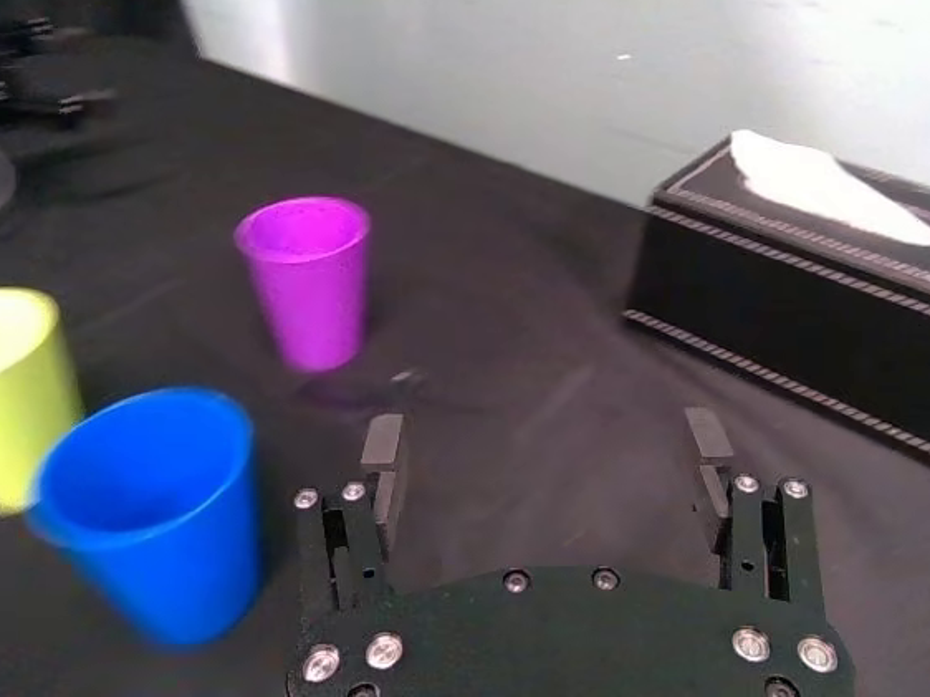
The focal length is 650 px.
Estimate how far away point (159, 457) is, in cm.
25.1
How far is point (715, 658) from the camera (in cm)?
11.2
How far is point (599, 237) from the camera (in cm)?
51.0
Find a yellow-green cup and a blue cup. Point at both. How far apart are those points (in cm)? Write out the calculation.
Yellow-green cup: at (22, 394), depth ≈ 25.5 cm
Blue cup: at (143, 490), depth ≈ 25.3 cm
Difference in the image plane ≈ 6.2 cm
Depth difference = 25.5 - 25.3 = 0.2 cm
Distance = √(difference in the image plane² + depth difference²) = √(6.2² + 0.2²) = 6.2 cm
